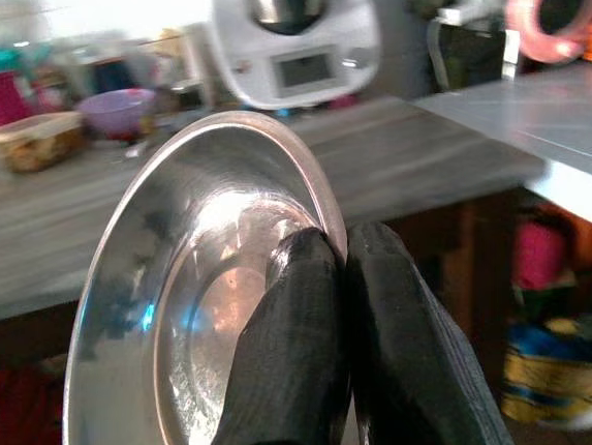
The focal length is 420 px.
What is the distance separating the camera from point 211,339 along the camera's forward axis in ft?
0.571

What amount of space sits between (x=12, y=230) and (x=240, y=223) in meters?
0.450

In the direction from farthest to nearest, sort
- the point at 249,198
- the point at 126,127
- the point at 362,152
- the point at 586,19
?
the point at 126,127, the point at 586,19, the point at 362,152, the point at 249,198

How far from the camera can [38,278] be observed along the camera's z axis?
1.262 feet

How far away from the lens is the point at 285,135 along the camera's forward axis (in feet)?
0.380

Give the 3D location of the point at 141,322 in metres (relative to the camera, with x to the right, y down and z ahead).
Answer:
(-0.069, 0.044, 0.189)

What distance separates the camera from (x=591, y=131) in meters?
0.431

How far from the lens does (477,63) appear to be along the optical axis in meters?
0.784

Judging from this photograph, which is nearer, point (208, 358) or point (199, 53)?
point (208, 358)

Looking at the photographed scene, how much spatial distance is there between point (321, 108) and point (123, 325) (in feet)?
1.937

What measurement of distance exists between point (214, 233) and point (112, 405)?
8.1cm

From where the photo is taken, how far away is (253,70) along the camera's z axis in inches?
27.93

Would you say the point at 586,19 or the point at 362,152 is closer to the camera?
the point at 362,152

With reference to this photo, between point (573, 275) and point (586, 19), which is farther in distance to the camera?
point (573, 275)

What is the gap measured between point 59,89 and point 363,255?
3.230ft

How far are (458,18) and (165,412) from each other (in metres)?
0.791

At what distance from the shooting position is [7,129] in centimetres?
71.6

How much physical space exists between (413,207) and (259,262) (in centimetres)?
24.6

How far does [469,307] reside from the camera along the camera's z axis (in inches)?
18.41

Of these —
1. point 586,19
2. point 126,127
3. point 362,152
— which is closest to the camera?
point 362,152

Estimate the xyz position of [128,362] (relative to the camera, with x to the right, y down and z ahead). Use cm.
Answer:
(-7.2, 6.0, 18.3)

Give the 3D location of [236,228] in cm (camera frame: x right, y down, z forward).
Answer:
(-2.4, 0.2, 17.3)

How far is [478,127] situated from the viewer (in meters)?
0.507
